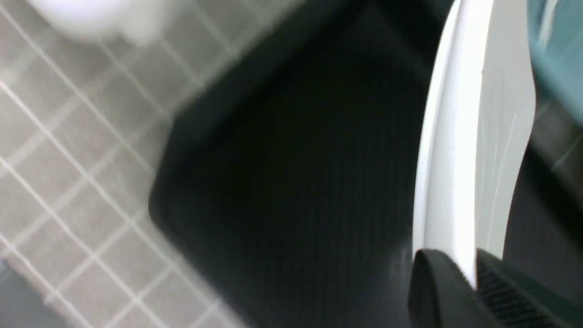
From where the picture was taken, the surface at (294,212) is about 35.8 cm away.
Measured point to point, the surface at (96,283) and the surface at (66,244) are 3.8 cm apart.
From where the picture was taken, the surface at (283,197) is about 35.7 cm away.
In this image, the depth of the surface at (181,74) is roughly 34.5 cm.
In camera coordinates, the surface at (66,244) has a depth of 32.7 cm.
